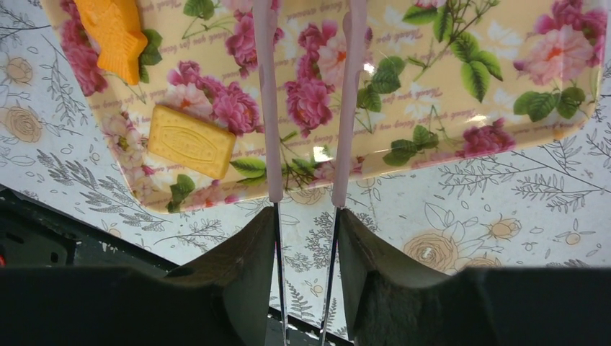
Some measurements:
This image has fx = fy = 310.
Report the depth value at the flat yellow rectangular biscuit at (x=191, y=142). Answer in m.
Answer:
The camera is 0.207 metres from the flat yellow rectangular biscuit at (x=191, y=142).
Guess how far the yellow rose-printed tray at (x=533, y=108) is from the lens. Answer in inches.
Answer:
I'd say 7.3 inches.
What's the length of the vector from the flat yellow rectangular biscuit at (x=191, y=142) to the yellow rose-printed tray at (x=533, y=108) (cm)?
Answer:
21.5 centimetres
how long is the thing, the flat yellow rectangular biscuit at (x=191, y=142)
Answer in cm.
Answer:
I make the flat yellow rectangular biscuit at (x=191, y=142) about 5.7 centimetres.
